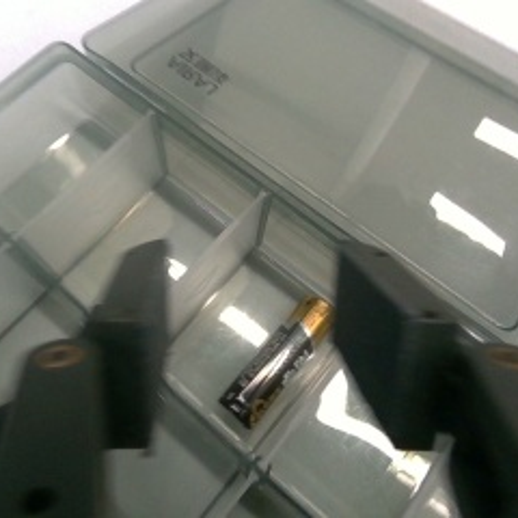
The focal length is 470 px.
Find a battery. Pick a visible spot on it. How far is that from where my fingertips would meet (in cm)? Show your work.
Where the fingertips would meet: at (245, 294), depth ≈ 11.2 cm
Battery: at (288, 350), depth ≈ 15.6 cm
Forward = object depth - fingertip depth = 15.6 - 11.2 = 4.4 cm
Right of the fingertips ≈ 1.8 cm
Down from the fingertips ≈ 2.2 cm
Distance = sqrt(forward^2 + right^2 + down^2) = sqrt(4.4^2 + 1.8^2 + 2.2^2) = 5.2 cm
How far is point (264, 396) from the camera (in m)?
0.152
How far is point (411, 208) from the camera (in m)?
0.184
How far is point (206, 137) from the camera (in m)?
0.159
